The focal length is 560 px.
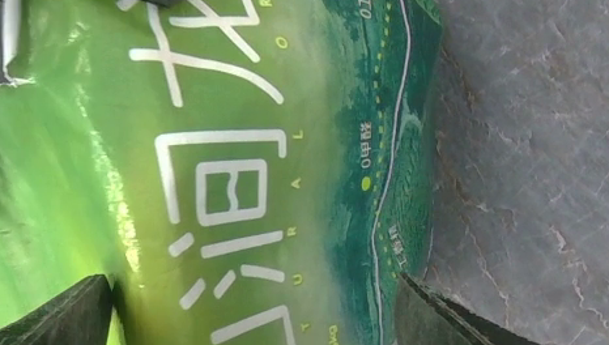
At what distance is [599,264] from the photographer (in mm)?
308

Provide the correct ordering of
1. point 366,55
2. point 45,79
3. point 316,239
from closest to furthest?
point 45,79 < point 316,239 < point 366,55

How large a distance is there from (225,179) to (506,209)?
214 mm

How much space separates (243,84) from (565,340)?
0.856 ft

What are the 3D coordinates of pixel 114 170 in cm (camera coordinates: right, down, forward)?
(-4.5, 0.0, 13.2)

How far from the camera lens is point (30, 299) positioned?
154 millimetres

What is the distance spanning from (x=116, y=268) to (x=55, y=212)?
0.026 m

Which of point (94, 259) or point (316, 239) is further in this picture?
point (316, 239)

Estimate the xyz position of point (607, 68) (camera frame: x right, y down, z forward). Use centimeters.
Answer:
(14.7, -5.0, 29.2)

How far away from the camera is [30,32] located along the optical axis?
13.9cm

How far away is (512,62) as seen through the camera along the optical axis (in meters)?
0.300

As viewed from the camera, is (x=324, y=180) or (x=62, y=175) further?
(x=324, y=180)

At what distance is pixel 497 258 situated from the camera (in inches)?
12.59

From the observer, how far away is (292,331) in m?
0.157

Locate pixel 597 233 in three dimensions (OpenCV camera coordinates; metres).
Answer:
(0.153, 0.033, 0.306)

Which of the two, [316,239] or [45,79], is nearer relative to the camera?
[45,79]

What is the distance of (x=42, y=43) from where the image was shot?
0.137 meters

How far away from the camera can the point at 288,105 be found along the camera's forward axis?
0.163 m

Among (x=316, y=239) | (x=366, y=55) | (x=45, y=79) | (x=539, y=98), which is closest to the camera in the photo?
(x=45, y=79)

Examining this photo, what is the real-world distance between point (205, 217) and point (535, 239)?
23.0 cm

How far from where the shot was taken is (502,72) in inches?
11.89

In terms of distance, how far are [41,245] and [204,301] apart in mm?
52
